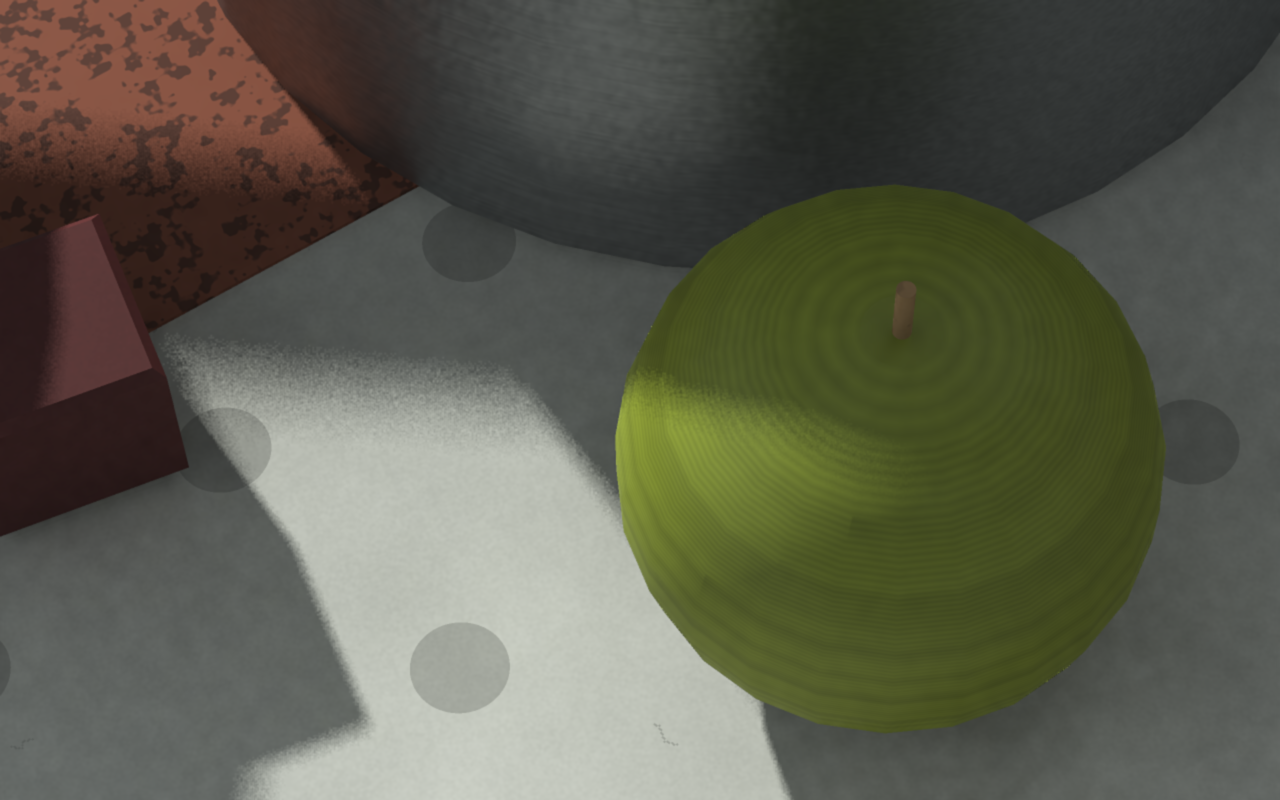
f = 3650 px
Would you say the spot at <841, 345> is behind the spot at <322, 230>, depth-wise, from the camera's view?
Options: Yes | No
No
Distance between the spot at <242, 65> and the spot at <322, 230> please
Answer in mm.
33 mm
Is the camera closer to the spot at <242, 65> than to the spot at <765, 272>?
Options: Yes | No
No
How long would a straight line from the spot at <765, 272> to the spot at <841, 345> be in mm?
17 mm
